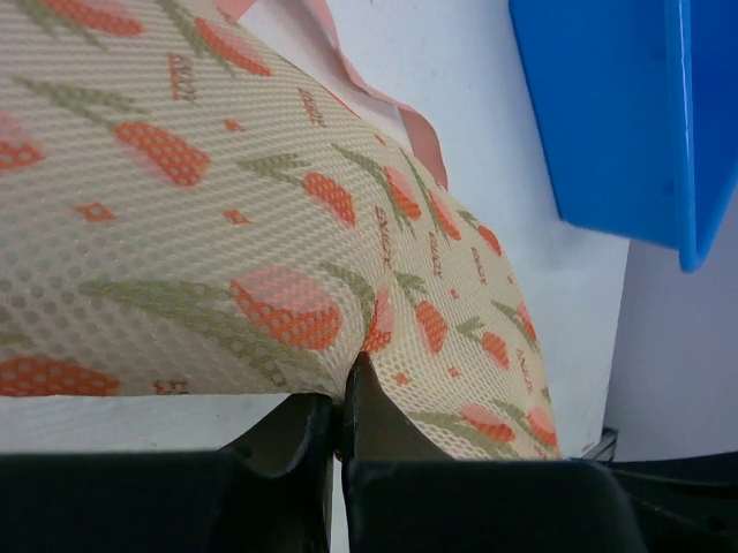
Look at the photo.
Is distance camera to pixel (566, 73) smaller than 0.49m?
=> yes
Determine whether pixel (531, 220) or pixel (121, 108) is closer to the camera. Reply in plain English.
=> Pixel (121, 108) is closest.
Roughly how far is pixel (70, 245) from pixel (531, 220) in the actual scene? (Unit: m) Reply in plain English.
=> About 0.393m.
What is the depth value of pixel (156, 67)? (Unit: m) Reply in plain English.
=> Approximately 0.142m.
What depth would a depth sensor at the camera report for pixel (70, 245)? (Unit: m) Reply in plain English.
=> 0.104m.
At what distance from the camera does pixel (657, 206) appear? (Unit: m) Reply in plain English.
=> 0.365m or so.
Depth to pixel (509, 229), please. (Unit: m) Reply in plain English.
=> Somewhere near 0.400m.
